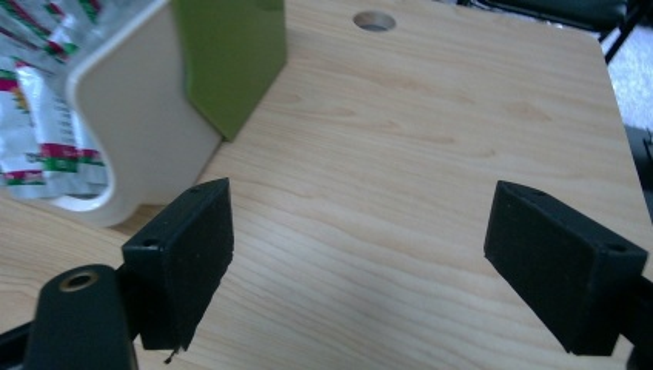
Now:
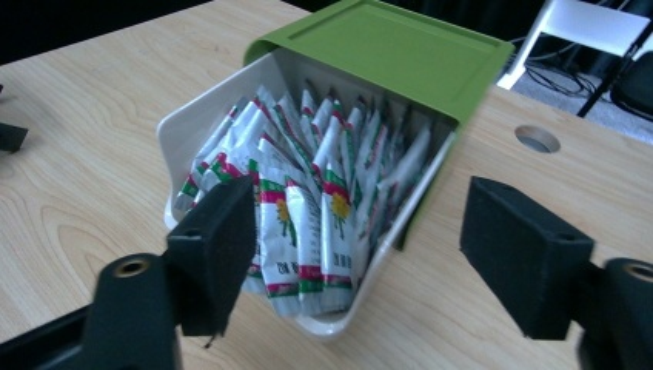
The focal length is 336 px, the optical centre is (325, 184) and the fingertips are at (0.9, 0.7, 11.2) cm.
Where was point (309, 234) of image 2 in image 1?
[55, 115]
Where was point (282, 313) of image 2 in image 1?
[27, 197]
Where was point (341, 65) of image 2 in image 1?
out of view
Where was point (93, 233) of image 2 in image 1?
out of view
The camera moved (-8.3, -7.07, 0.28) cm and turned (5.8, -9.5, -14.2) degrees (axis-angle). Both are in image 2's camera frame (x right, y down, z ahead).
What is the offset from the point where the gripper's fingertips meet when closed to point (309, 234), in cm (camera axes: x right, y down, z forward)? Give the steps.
Same point in image 1: (55, 115)
Lens distortion: small
Corrected for the turn = (55, 115) rotated by (-5.8, 9.5, 14.2) degrees = (158, 105)
Disparity in x = 158 - 309 = -151 px
Pixels from centre = 158 - 325 = -167 px
Depth = (focal length * move right - pixels from centre * move ahead) / disparity = (336 * (-8.3) - (-167) * 0.28) / (-151) = (-2788.8 - (-46.76)) / (-151) = -2742.04 / (-151) = 18.2 cm
Right of the camera = (x - centre x) * depth / focal length = (309 - 325) * 18.2 / 336 = -0.9 cm
Down from the camera = (y - centre y) * depth / focal length = (234 - 184) * 18.2 / 336 = 2.7 cm
From the fingertips = (right, down, depth) - fingertips = (-0.9, 2.7, 18.2) - (0.9, 0.7, 11.2) = (-1.8, 2.0, 7.0) cm
Would closing now pinch that exact spot? no
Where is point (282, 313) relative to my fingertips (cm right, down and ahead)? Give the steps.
Same point in image 1: (27, 197)
Lens distortion: small
Corrected for the turn = (27, 197) rotated by (-5.8, 9.5, 14.2) degrees = (116, 169)
Disparity in x = 116 - 282 = -166 px
Pixels from centre = 116 - 325 = -209 px
Depth = (focal length * move right - pixels from centre * move ahead) / disparity = (336 * (-8.3) - (-209) * 0.28) / (-166) = (-2788.8 - (-58.52)) / (-166) = -2730.28 / (-166) = 16.4 cm
Right of the camera = (x - centre x) * depth / focal length = (282 - 325) * 16.4 / 336 = -2.1 cm
Down from the camera = (y - centre y) * depth / focal length = (313 - 184) * 16.4 / 336 = 6.3 cm
From the fingertips = (right, down, depth) - fingertips = (-2.1, 6.3, 16.4) - (0.9, 0.7, 11.2) = (-3.0, 5.6, 5.2) cm
Would closing now pinch that exact spot? no
